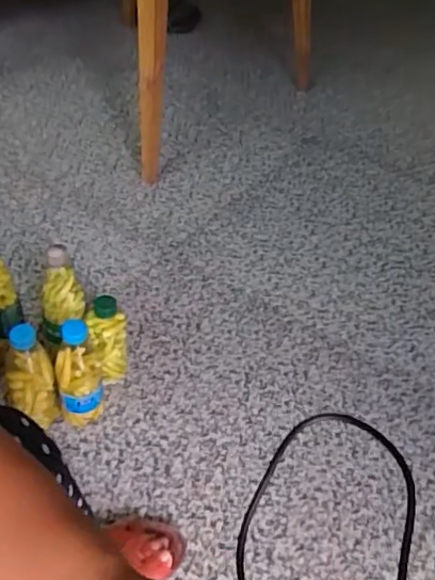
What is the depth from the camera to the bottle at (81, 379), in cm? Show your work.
Edge pixels: (68, 319), (86, 424)
Real size across the line of sight: about 14.4 cm
Size in pixels = sqrt((86 - 68)^2 + (424 - 319)^2) = 107 px
Focal length: about 610 px
Depth = focal length * real size / size in pixels = 610 * 14.4 / 107 = 82.1 cm
